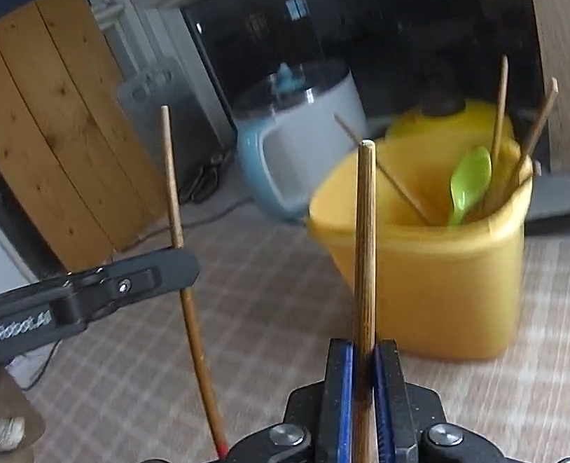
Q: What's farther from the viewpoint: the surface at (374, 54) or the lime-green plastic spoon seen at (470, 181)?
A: the surface at (374, 54)
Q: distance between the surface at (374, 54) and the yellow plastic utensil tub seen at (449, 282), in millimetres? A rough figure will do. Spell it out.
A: four hundred seventy-nine millimetres
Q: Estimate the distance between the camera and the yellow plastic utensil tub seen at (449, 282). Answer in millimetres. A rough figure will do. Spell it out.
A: two hundred forty-eight millimetres
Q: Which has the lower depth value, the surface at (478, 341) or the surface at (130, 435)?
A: the surface at (478, 341)
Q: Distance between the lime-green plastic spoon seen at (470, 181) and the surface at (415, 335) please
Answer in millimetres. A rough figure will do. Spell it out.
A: one hundred twenty-four millimetres
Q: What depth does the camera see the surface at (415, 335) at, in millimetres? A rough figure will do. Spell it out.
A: three hundred eleven millimetres
